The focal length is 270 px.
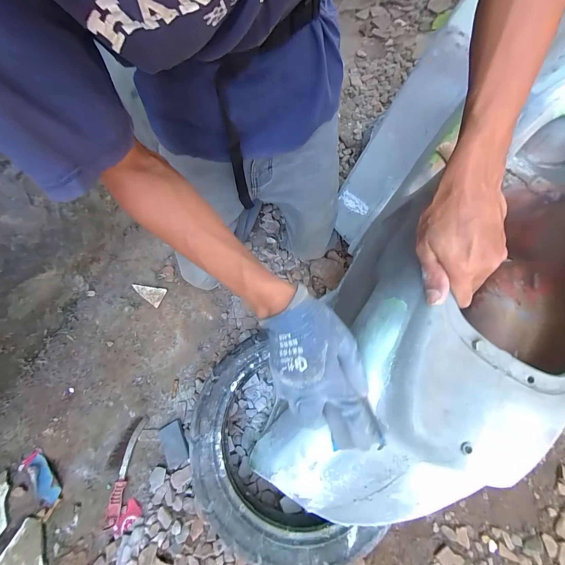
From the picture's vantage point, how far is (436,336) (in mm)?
298

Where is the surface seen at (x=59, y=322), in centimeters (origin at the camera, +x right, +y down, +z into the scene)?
(-58.3, 10.5, 70.9)

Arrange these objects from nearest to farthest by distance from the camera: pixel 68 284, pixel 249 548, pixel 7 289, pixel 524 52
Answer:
pixel 524 52, pixel 249 548, pixel 7 289, pixel 68 284

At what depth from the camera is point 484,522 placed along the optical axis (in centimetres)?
58.7

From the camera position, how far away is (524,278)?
1.480ft

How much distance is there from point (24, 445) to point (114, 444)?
8.12 inches

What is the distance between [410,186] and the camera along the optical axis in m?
0.728

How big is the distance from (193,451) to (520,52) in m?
0.735

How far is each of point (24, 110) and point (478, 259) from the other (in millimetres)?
412

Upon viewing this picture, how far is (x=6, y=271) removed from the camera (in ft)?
1.834

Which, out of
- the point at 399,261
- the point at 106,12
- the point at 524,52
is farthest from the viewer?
the point at 399,261

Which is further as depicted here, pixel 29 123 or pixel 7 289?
pixel 7 289

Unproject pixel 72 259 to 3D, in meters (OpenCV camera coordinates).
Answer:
(-0.534, -0.058, 0.689)

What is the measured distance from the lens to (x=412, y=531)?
59.0 centimetres

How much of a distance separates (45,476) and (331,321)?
30.59 inches

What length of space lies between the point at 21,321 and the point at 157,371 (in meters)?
0.324

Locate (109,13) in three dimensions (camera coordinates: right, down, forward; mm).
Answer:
(-130, -202, 203)

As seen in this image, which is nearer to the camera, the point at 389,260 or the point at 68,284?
the point at 389,260

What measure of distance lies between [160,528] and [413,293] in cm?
74.6

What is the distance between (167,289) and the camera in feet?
2.644

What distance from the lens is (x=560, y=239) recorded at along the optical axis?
0.457 meters

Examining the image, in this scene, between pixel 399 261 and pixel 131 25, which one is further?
pixel 399 261

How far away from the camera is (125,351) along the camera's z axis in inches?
29.23
